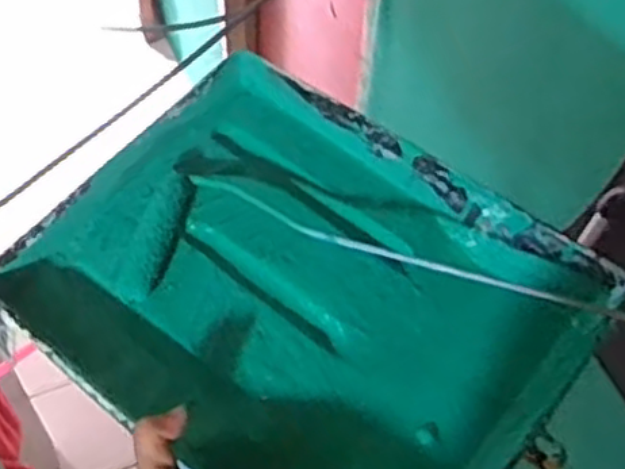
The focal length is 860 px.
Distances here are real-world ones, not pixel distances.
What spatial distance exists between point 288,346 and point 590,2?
0.68m

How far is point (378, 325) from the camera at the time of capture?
0.63 metres

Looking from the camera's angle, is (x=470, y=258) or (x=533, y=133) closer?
(x=470, y=258)

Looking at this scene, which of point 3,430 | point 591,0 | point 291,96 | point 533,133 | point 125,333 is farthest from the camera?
point 3,430

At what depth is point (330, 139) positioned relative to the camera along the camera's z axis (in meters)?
0.69

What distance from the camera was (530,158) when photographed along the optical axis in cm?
137.3

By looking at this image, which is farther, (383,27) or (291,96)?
(383,27)

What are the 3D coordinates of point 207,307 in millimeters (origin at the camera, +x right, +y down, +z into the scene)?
(-75, 52, 610)

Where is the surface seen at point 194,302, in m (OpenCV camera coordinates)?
(-0.085, 0.048, 0.611)

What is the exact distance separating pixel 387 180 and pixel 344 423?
194mm

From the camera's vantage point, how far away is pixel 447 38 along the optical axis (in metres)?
1.40

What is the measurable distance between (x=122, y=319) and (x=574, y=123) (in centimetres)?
81.4

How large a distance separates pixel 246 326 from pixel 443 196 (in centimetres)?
17.7

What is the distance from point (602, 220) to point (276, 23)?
54.96 inches

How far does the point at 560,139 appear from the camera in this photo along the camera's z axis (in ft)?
4.18

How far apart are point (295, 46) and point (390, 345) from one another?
5.678ft

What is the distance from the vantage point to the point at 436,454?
0.58 meters

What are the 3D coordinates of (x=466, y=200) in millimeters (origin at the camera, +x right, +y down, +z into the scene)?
(109, -25, 653)

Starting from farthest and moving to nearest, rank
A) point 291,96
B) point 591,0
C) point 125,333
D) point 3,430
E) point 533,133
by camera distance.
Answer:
1. point 3,430
2. point 533,133
3. point 591,0
4. point 291,96
5. point 125,333

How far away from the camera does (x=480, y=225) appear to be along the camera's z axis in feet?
2.13

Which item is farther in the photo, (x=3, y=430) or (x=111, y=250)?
(x=3, y=430)

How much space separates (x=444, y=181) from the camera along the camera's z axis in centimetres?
65.8

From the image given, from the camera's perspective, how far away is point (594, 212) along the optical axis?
104.0cm
